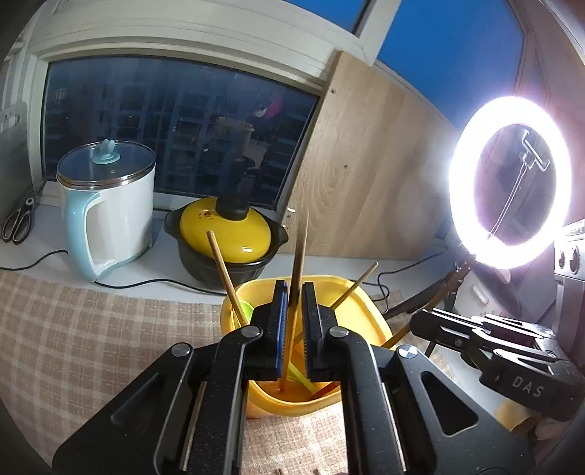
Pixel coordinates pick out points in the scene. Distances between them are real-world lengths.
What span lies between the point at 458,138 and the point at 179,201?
74.0 centimetres

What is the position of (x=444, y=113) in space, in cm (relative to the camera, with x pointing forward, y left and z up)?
(49.7, -45.2, 35.4)

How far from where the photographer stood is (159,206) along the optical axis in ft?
1.34

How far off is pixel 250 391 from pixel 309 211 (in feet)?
1.17

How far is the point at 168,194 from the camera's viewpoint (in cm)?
43.0

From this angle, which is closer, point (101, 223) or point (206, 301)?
point (101, 223)

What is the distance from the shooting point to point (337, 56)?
0.30m

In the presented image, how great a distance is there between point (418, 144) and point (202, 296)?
21.08 inches

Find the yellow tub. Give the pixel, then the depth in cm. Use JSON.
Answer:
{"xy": [368, 313], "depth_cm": 20.7}

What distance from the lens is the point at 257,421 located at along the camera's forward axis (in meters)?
0.18

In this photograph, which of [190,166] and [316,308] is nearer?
[316,308]

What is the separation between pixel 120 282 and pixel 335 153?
0.42m

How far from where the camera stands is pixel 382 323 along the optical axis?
0.19m

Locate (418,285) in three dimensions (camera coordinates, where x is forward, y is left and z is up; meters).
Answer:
(0.565, -0.360, -0.156)

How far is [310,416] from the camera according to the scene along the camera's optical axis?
0.21 m

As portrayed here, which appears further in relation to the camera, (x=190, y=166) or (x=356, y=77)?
(x=190, y=166)

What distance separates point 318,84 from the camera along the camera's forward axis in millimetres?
353

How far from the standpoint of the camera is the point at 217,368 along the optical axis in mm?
59

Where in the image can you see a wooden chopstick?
[298,266]
